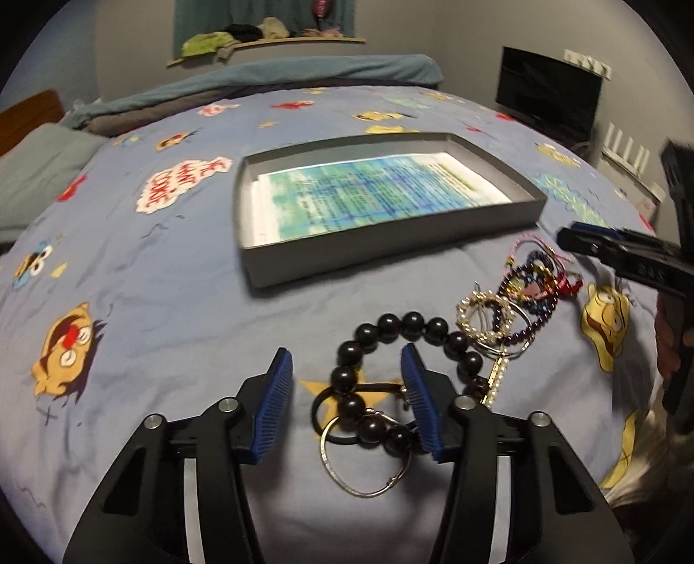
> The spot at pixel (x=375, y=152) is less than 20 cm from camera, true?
no
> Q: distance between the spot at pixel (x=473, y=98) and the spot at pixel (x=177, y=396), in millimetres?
2280 mm
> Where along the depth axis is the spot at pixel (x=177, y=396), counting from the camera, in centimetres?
11.8 cm
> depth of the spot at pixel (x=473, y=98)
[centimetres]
148.9 cm
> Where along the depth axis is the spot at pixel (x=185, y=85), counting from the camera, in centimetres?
70.6 cm
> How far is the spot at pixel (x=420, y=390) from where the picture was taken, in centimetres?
8.7 cm
